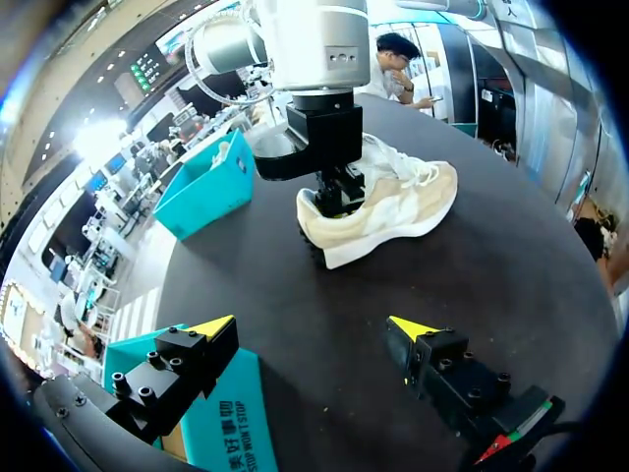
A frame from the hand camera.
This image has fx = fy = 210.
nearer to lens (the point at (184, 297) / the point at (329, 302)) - the point at (329, 302)
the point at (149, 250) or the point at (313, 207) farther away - the point at (149, 250)
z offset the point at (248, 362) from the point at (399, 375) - 5 centimeters
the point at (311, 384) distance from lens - 22 centimeters
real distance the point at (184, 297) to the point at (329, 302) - 36 centimeters
